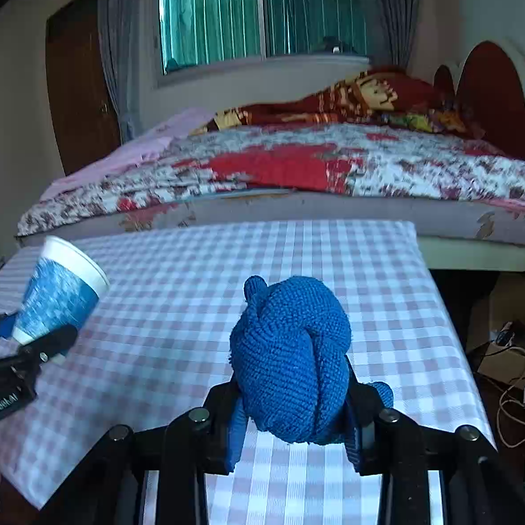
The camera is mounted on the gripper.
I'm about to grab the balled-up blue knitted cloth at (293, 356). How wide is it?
0.041 m.
